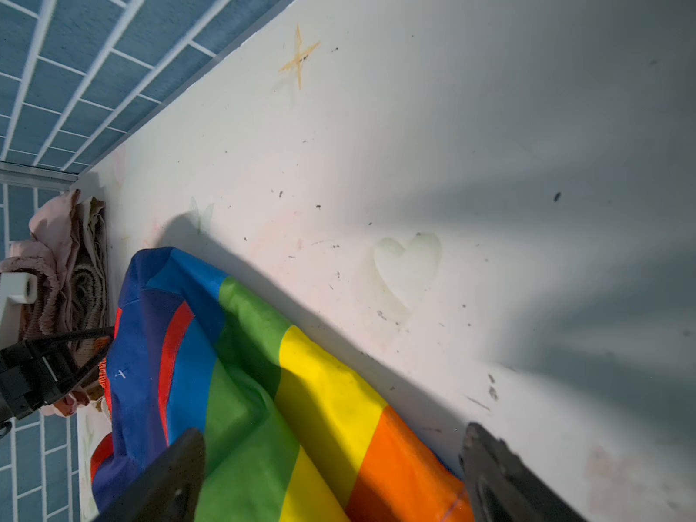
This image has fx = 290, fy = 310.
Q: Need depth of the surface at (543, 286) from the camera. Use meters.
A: about 0.109 meters
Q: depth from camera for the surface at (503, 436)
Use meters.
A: about 0.115 meters
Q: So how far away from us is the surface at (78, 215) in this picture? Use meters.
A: about 0.413 meters
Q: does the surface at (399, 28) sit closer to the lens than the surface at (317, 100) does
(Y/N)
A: Y
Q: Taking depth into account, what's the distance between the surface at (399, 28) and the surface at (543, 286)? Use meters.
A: about 0.124 meters
